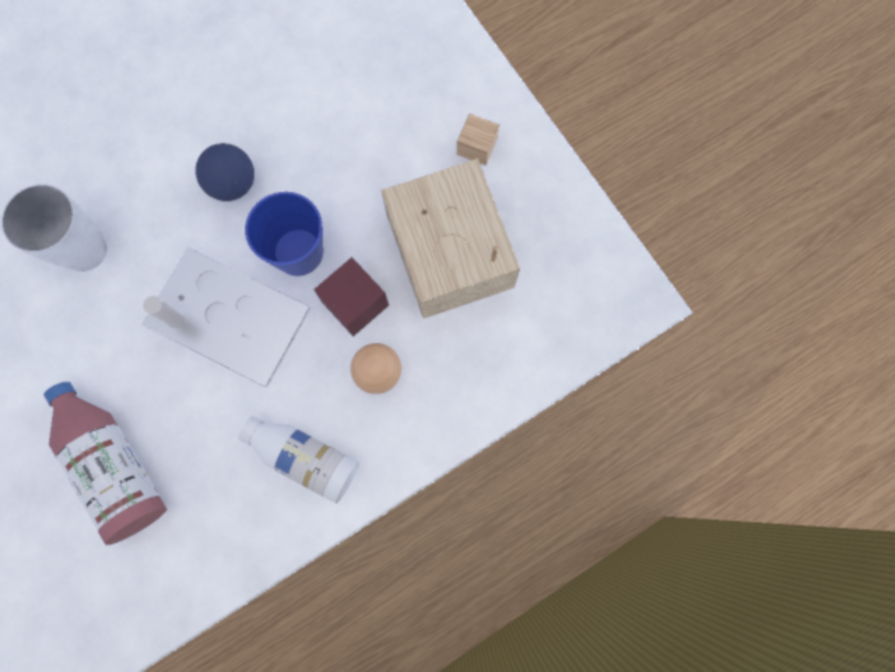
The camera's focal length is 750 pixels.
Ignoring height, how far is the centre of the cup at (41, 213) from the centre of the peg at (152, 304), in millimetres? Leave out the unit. 145
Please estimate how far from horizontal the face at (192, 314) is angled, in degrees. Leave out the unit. 0
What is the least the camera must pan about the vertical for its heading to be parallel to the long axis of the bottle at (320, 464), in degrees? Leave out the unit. 61
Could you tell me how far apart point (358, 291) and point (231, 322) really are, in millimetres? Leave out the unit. 160
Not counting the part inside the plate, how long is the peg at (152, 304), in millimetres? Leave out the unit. 67
